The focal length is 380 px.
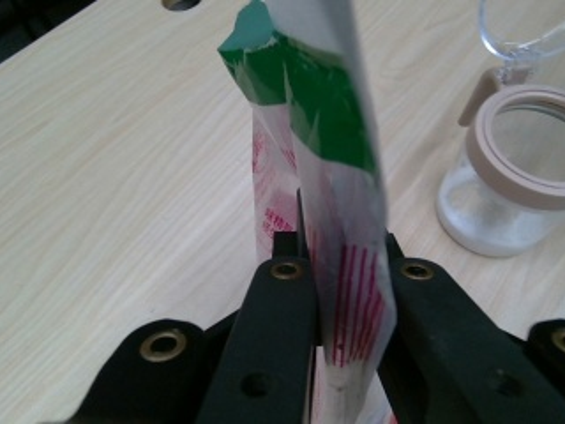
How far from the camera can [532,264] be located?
0.876 ft

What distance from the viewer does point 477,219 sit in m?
0.243

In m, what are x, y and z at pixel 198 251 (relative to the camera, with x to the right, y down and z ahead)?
(-0.064, 0.030, 0.297)

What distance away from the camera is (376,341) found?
69 millimetres

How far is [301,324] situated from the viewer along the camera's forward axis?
6.4cm

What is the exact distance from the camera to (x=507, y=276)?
26.5cm

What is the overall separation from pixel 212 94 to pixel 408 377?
350mm

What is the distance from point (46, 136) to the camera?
0.367 m

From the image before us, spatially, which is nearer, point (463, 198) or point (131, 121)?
point (463, 198)

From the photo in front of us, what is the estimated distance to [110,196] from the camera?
0.329 m

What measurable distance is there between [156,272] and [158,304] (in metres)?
0.024

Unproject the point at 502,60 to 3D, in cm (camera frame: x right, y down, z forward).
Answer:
(21.4, -14.7, 35.9)

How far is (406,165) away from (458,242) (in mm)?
78

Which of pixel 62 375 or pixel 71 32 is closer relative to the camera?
pixel 62 375

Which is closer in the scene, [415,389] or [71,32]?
[415,389]

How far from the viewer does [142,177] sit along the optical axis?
33.5 centimetres

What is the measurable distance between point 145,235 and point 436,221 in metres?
0.228
